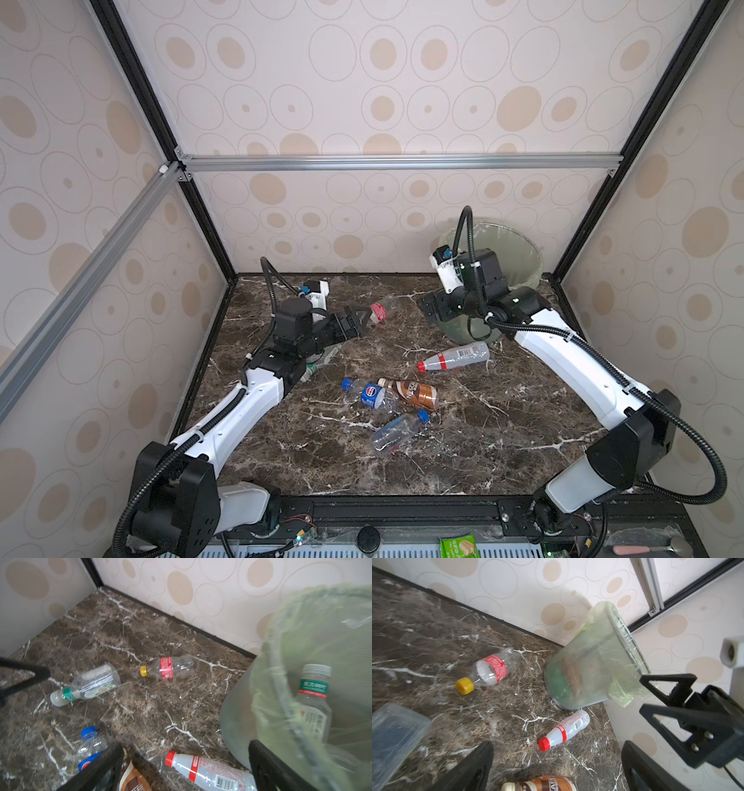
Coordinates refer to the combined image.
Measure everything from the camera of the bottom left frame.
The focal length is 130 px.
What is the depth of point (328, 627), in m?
0.200
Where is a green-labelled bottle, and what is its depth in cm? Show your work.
Location: (88, 685)
Opposite edges: (79, 675), (89, 698)
Span in the image = sqrt((89 - 79)^2 + (698 - 675)^2) = 25 px
True span ≈ 6.5 cm
Distance = focal length * true span / span in the image = 130 * 6.5 / 25 = 33.8 cm
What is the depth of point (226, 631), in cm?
48.6
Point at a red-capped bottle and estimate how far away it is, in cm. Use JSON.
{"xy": [211, 771], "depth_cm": 27.7}
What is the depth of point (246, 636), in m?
0.462
